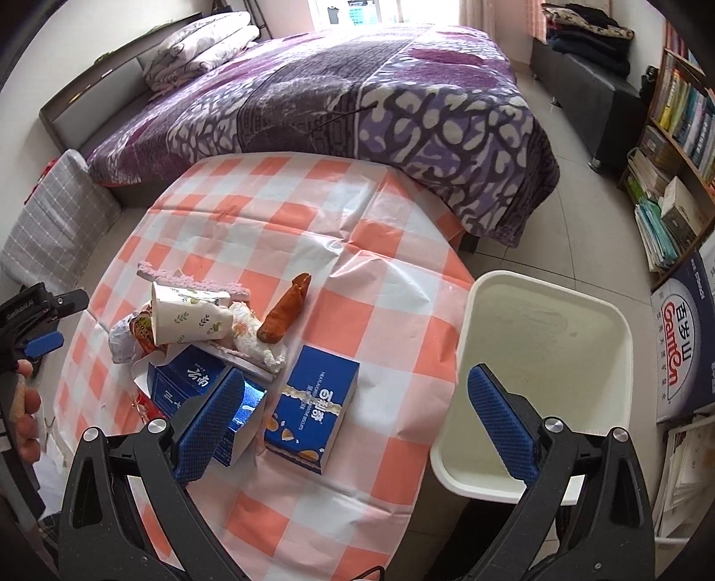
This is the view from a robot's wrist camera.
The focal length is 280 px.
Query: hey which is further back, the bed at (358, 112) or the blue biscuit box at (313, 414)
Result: the bed
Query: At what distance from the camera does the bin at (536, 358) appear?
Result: 36.5 cm
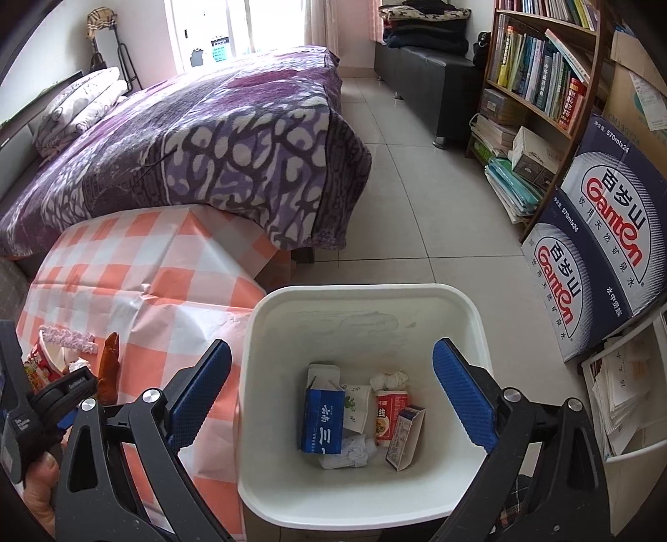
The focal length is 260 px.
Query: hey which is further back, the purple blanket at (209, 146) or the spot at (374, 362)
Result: the spot at (374, 362)
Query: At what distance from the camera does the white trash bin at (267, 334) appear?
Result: 24.4 cm
